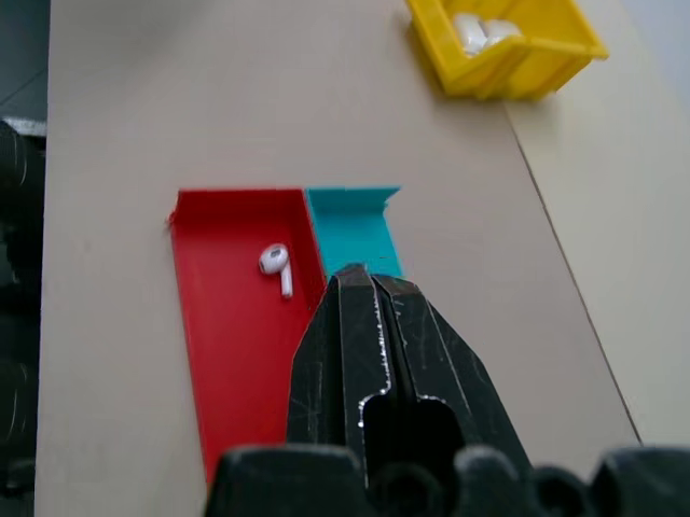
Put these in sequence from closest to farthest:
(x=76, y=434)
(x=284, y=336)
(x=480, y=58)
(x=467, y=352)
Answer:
(x=467, y=352)
(x=76, y=434)
(x=284, y=336)
(x=480, y=58)

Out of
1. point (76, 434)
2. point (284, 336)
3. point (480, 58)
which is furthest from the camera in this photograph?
point (480, 58)

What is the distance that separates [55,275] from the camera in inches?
8.35

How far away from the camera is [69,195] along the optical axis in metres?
0.231

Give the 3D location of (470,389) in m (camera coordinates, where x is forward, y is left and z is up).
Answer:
(0.061, -0.019, -0.019)

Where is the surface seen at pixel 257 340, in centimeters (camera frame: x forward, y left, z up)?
(23.6, 4.5, -4.7)

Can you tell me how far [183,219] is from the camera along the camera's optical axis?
0.242 m

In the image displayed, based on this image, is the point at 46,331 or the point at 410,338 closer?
the point at 410,338

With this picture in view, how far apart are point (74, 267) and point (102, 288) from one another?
1.7 cm

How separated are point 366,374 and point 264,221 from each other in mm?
212

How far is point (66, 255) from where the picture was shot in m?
0.218

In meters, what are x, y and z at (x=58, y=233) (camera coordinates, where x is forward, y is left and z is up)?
(0.221, 0.147, 0.012)

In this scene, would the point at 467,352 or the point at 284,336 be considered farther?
the point at 284,336

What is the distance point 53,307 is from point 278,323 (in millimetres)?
113

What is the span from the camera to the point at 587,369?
0.334m

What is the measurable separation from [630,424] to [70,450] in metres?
0.378

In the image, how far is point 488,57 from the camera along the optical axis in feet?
1.191

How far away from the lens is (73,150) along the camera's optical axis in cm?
24.2

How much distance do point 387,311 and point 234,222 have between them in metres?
0.198

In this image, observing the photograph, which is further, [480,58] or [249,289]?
[480,58]

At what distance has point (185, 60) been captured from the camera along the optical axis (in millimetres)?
301

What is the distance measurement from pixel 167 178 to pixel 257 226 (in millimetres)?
61

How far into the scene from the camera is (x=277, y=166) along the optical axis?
0.293 meters
